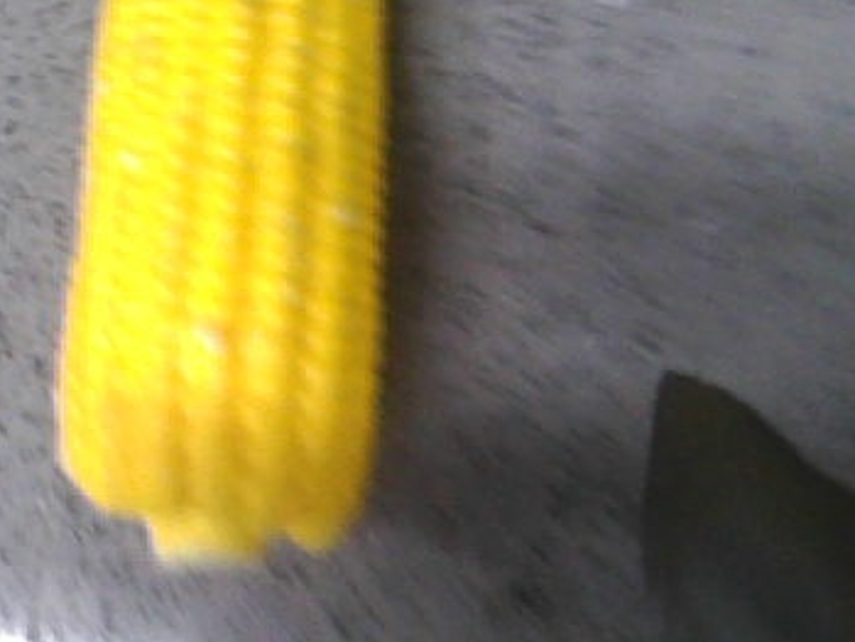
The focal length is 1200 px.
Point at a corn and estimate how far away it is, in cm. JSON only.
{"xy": [221, 349], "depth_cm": 17.2}
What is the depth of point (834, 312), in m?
0.201
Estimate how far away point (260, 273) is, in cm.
17.5
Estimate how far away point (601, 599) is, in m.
0.196
